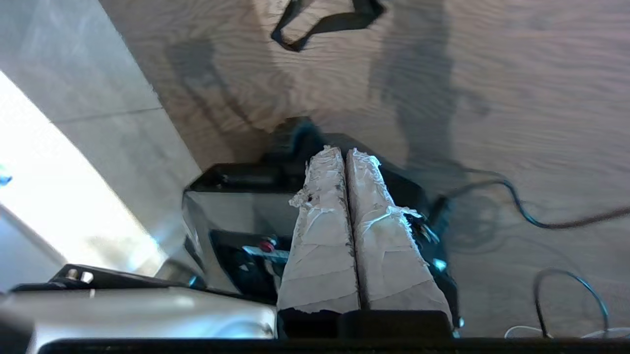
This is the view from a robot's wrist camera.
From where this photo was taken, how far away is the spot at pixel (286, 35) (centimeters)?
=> About 56.2 cm from the camera.
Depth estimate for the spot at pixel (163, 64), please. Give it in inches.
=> Around 27.9 in.
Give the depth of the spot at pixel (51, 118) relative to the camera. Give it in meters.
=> About 1.034 m.
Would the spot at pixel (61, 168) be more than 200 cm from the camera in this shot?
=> Nope.
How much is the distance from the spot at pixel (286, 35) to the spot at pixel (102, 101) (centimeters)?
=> Around 62.2 cm.
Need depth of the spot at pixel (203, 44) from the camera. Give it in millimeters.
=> That's 638 mm.
